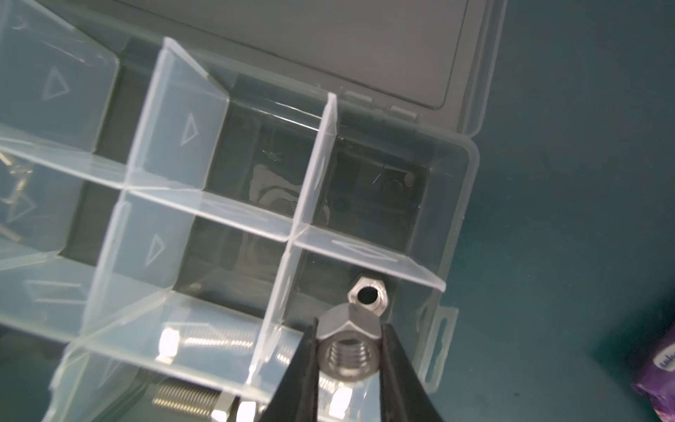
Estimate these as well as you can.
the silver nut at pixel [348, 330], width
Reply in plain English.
Maybe 2.1cm.
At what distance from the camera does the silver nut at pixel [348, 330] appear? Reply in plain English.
Roughly 7.9cm.
